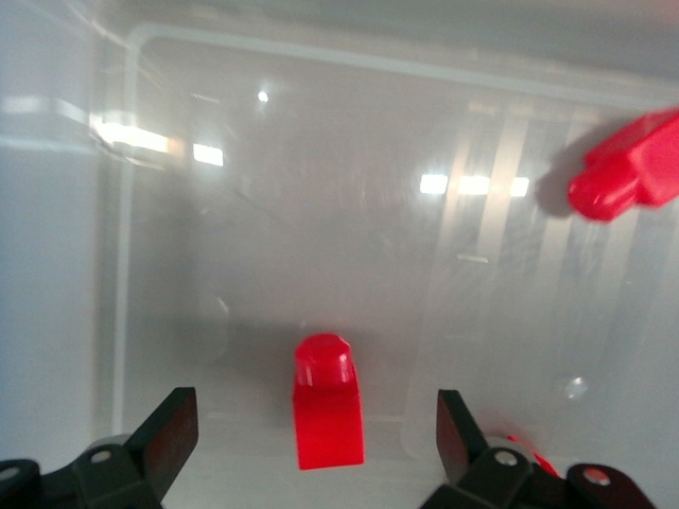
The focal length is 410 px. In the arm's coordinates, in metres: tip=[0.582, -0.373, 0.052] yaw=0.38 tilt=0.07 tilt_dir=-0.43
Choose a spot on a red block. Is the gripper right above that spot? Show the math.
Red block: at (326, 397)
Spot straight below the gripper: (317, 389)
Error right in the image ≈ 0.004 m
Error up in the image ≈ -0.004 m
Image right, in the arm's axes = (cos(yaw), sin(yaw)) = (cos(0.38), sin(0.38)) = (0.929, 0.371)
Image up, in the arm's axes = (-sin(yaw), cos(yaw)) = (-0.371, 0.929)
Move = error right * image right + error up * image up = 0.004 * (0.929, 0.371) + (-0.004) * (-0.371, 0.929) = (0.005, -0.002) m
New position = tip + move = (0.582, -0.373) + (0.005, -0.002) = (0.587, -0.375) m
Distance to move = sqrt(0.005^2 + (-0.002)^2) = 0.005 m
Lined up (within 0.02 m)? 0.005 < 0.02, so yes
